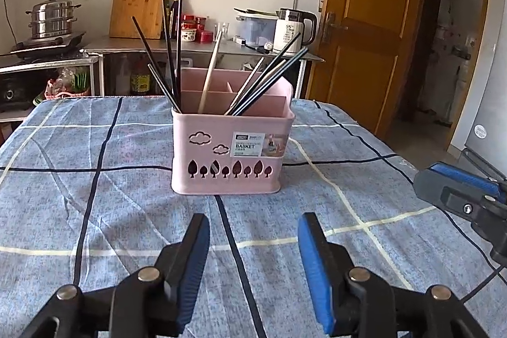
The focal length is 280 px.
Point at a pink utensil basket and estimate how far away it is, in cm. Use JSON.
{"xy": [222, 154], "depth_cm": 33.7}
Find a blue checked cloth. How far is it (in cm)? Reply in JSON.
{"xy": [79, 179], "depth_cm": 32.8}
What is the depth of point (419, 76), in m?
2.927
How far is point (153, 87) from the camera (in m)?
1.530
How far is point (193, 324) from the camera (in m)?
0.195
